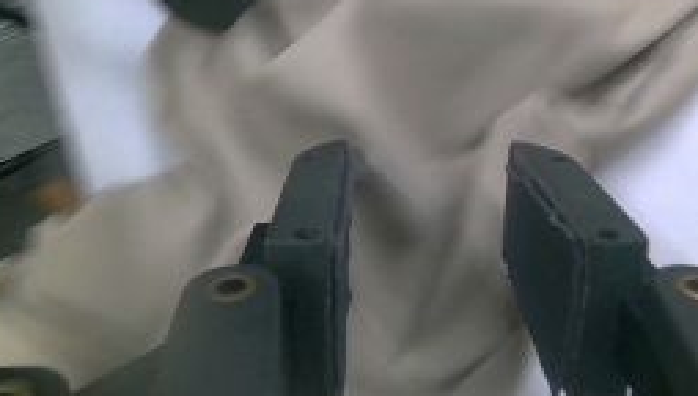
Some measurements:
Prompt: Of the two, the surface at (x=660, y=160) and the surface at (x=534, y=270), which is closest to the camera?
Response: surface at (x=534, y=270)

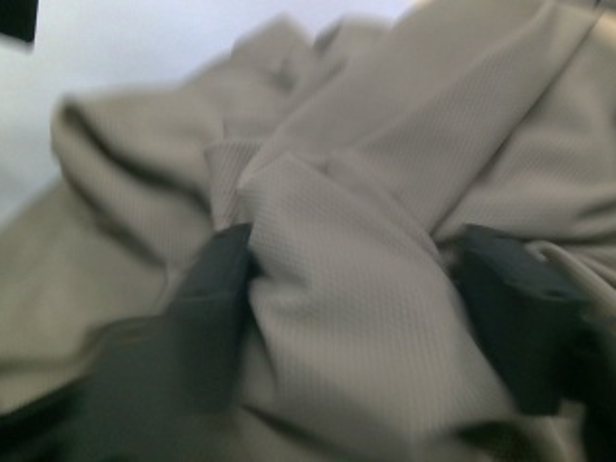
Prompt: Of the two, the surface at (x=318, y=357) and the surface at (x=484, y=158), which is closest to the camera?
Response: surface at (x=318, y=357)

